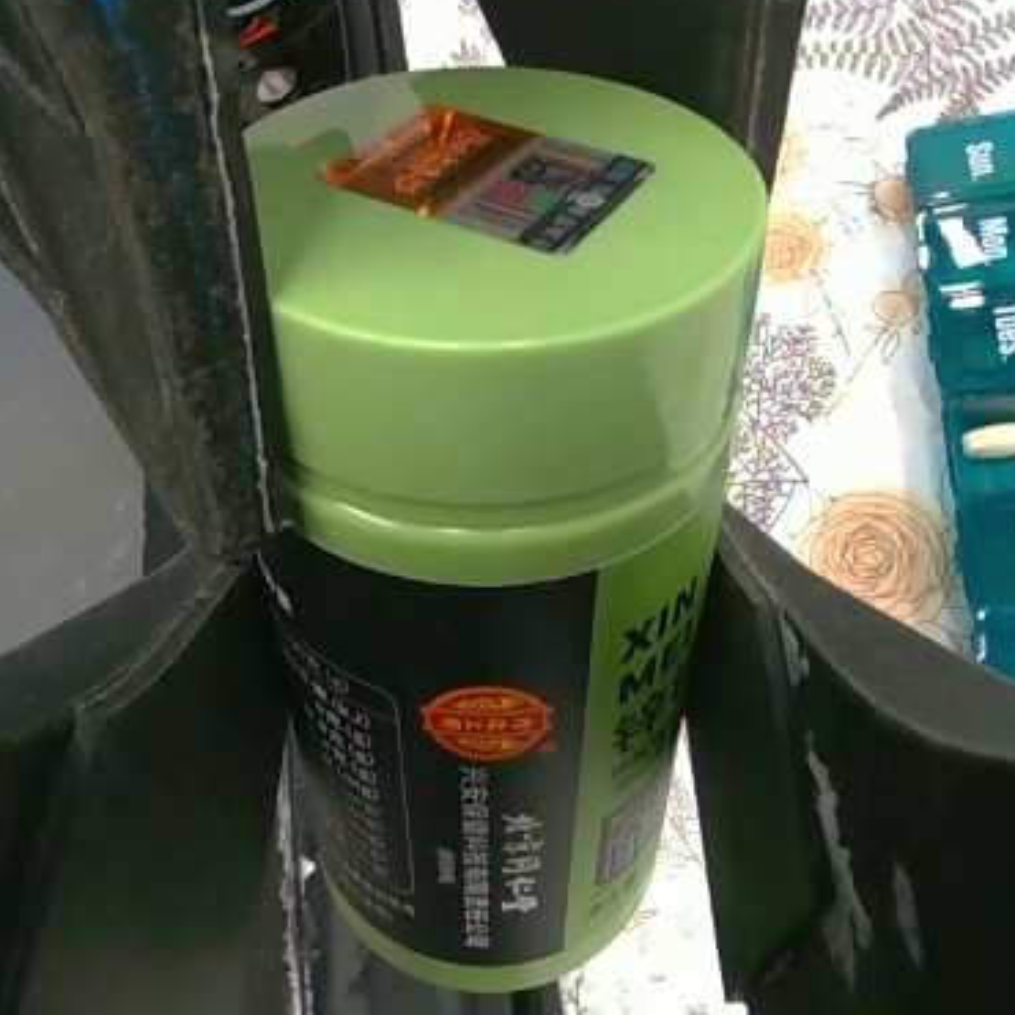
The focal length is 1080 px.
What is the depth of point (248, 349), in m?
0.079
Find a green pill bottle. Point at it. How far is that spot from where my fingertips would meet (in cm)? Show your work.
Where the fingertips would meet: at (493, 507), depth ≈ 14.9 cm
Green pill bottle: at (511, 253), depth ≈ 8.3 cm
Forward = object depth - fingertip depth = 8.3 - 14.9 = -6.6 cm
Right of the fingertips ≈ 0.2 cm
Down from the fingertips ≈ -2.8 cm
Straight-line distance = sqrt(forward^2 + right^2 + down^2) = sqrt((-6.6)^2 + 0.2^2 + (-2.8)^2) = 7.2 cm
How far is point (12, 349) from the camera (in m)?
0.482
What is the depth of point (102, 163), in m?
0.070
